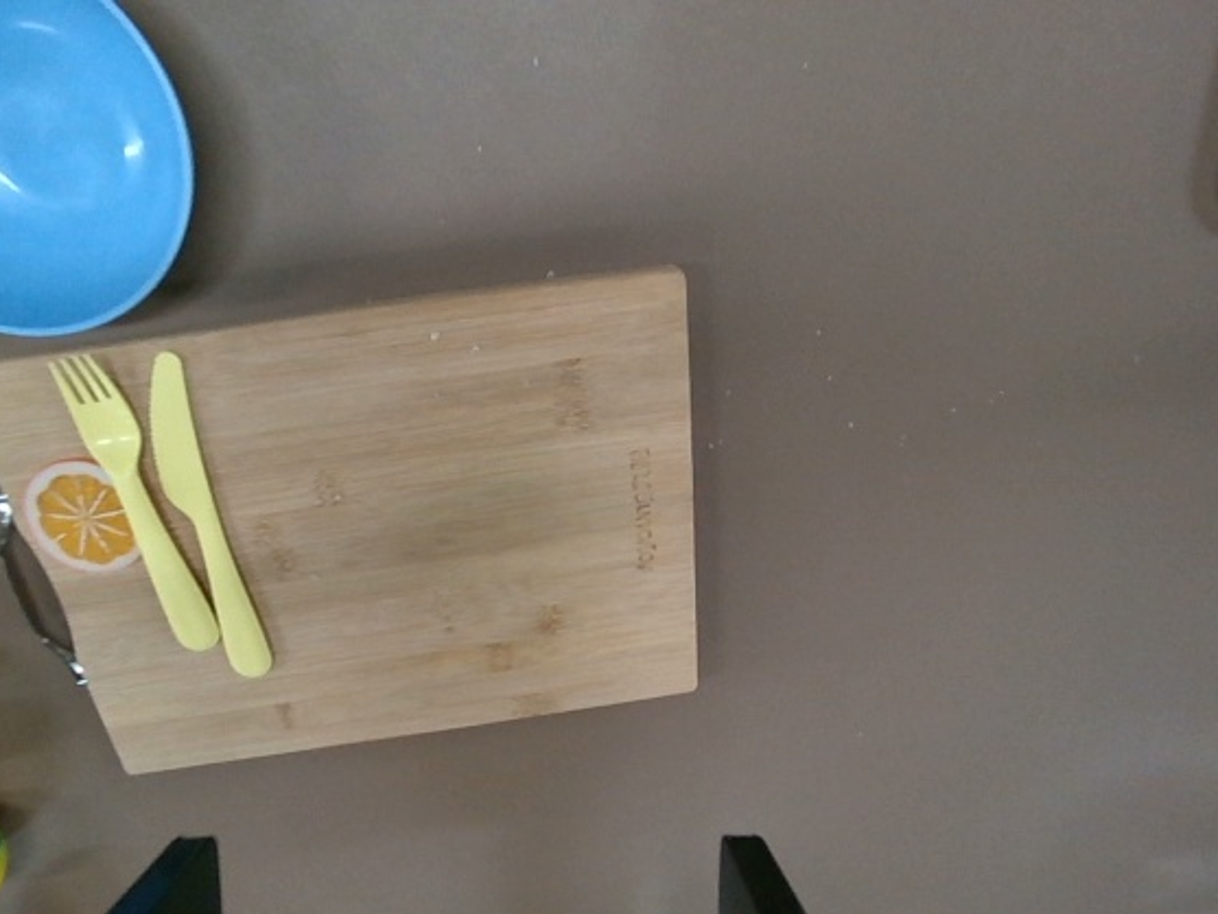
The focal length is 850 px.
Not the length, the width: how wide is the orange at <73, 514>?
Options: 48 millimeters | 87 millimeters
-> 48 millimeters
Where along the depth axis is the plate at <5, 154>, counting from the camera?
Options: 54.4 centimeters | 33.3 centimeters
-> 33.3 centimeters
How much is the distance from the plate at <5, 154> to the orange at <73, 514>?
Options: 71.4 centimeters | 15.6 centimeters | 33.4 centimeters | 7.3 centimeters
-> 15.6 centimeters
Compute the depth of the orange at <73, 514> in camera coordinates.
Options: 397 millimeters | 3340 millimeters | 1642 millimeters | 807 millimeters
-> 397 millimeters
